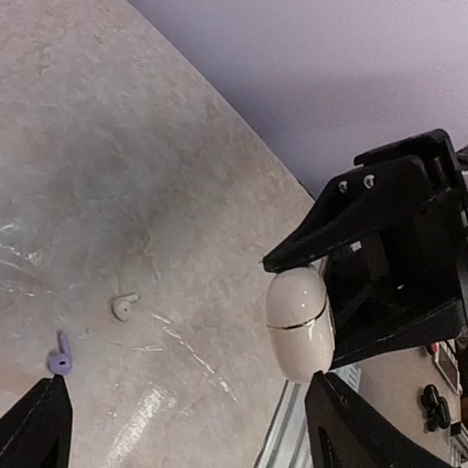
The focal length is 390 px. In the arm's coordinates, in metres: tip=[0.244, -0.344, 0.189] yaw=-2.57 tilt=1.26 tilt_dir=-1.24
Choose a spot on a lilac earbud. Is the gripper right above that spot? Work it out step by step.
Lilac earbud: pixel (61, 362)
Going straight down, the gripper lands at: (17, 437)
Offset right in the image ≈ 0.021 m
Offset up in the image ≈ 0.058 m
Image right, in the arm's axes = (cos(yaw), sin(yaw)) = (cos(-2.57), sin(-2.57)) = (-0.841, -0.541)
Image up, in the arm's axes = (-sin(yaw), cos(yaw)) = (0.541, -0.841)
Move = offset right × image right + offset up × image up = 0.021 × (-0.841, -0.541) + 0.058 × (0.541, -0.841) = (0.014, -0.060) m
Target = tip + move = (0.244, -0.344) + (0.014, -0.060) = (0.258, -0.404) m
Distance to move = √(0.014² + (-0.060)²) = 0.062 m
Lined up (within 0.02 m)? 0.062 ≥ 0.02, so no
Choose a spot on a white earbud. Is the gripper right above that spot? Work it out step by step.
White earbud: pixel (121, 308)
Going straight down, the gripper lands at: (17, 437)
Offset right in the image ≈ 0.064 m
Offset up in the image ≈ 0.115 m
Image right, in the arm's axes = (cos(yaw), sin(yaw)) = (cos(-2.57), sin(-2.57)) = (-0.841, -0.541)
Image up, in the arm's axes = (-sin(yaw), cos(yaw)) = (0.541, -0.841)
Move = offset right × image right + offset up × image up = 0.064 × (-0.841, -0.541) + 0.115 × (0.541, -0.841) = (0.008, -0.131) m
Target = tip + move = (0.244, -0.344) + (0.008, -0.131) = (0.252, -0.475) m
Distance to move = √(0.008² + (-0.131)²) = 0.131 m
Lined up (within 0.02 m)? 0.131 ≥ 0.02, so no
